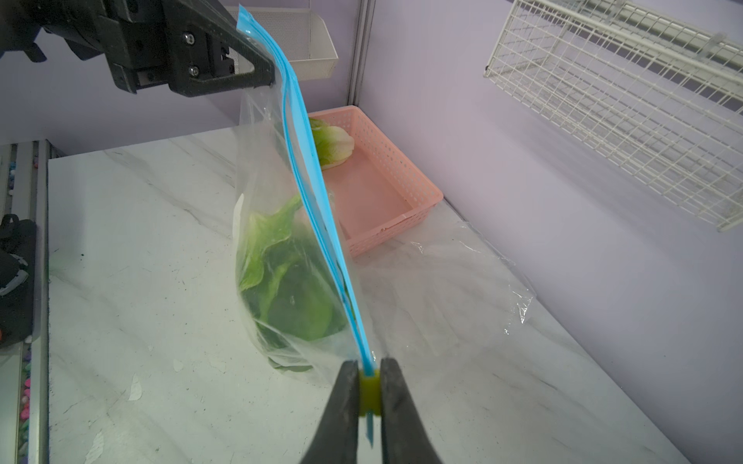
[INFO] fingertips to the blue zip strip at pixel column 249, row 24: 9.7 inches
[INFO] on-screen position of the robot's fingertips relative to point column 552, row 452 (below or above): above
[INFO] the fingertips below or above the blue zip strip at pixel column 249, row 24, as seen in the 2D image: below
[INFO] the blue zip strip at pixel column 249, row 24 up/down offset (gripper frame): up: 5.1 inches
